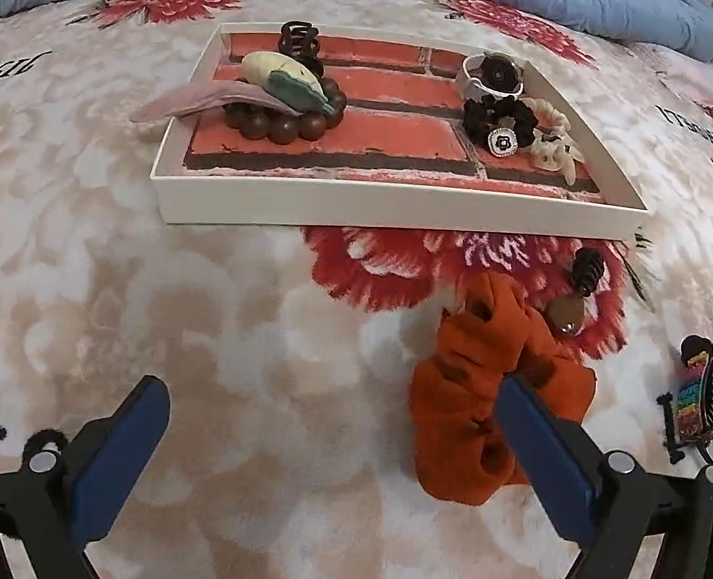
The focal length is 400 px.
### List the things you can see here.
I can see an orange scrunchie, a shallow white tray with a brick pattern inside, several hair ties and accessories, a brown beaded band, a floral blanket and the gripper's two fingers.

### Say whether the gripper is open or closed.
The gripper is open, with its two fingers spread wide apart.

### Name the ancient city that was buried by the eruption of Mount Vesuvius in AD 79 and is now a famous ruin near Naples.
The city is Pompeii.

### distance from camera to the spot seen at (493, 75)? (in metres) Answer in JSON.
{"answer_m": 0.342}

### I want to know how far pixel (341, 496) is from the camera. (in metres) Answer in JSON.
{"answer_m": 0.145}

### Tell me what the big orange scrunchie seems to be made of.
It seems to be made of soft, gathered fabric.

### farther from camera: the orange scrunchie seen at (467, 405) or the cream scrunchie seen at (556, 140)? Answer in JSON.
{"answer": "cream scrunchie"}

